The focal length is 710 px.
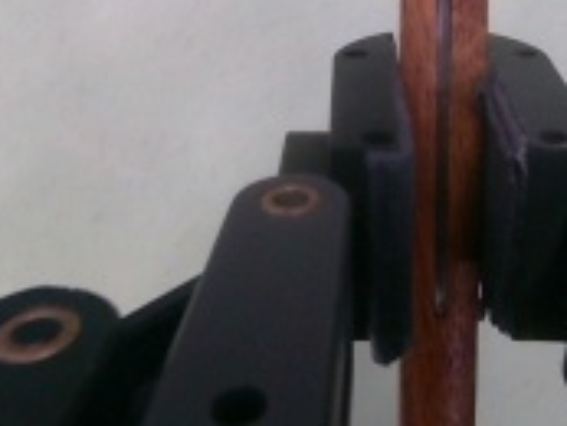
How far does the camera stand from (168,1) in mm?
158

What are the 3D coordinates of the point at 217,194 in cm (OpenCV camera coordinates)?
(-1.3, -0.4, 15.6)

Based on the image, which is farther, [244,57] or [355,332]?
[244,57]

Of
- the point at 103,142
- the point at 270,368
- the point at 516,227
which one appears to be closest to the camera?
the point at 270,368

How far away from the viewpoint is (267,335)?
6.3cm

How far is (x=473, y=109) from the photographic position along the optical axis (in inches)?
3.77

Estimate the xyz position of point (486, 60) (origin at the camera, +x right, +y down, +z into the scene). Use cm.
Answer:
(2.9, -2.2, 9.8)

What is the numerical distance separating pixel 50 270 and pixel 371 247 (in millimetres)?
89

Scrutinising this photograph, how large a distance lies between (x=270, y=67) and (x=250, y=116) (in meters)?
0.01

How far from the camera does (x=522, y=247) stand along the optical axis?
0.08m

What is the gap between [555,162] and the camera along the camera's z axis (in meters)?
0.08

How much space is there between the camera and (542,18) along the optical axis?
160mm

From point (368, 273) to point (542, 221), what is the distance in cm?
2.2

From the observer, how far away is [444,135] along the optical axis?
9.5 cm

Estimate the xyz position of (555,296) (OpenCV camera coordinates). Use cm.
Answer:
(3.4, 1.1, 8.7)

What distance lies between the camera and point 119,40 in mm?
157

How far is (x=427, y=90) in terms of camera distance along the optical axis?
9.5cm

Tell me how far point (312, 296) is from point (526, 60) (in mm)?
56

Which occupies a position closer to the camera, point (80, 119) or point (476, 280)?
point (476, 280)

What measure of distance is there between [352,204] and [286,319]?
0.082ft

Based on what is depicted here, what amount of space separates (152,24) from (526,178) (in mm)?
102

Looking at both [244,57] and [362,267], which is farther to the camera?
[244,57]

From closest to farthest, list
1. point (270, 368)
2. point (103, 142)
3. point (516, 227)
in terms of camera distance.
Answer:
point (270, 368), point (516, 227), point (103, 142)
